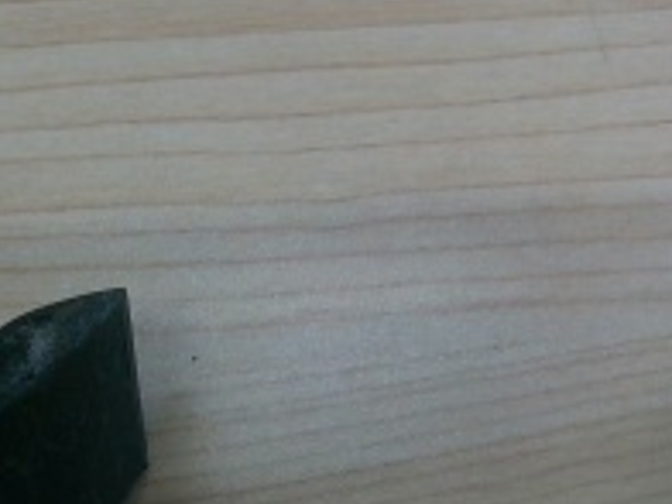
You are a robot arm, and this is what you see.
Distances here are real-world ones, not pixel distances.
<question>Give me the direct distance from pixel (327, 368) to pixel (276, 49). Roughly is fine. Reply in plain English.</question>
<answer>The vector from pixel (327, 368) to pixel (276, 49) has a length of 6 centimeters.</answer>
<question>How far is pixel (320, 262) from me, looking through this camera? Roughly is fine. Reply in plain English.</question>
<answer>Relative to the camera, pixel (320, 262) sits at a depth of 11 centimeters.</answer>
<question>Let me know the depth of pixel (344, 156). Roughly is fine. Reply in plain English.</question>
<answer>The estimated depth of pixel (344, 156) from the camera is 12 centimeters.</answer>
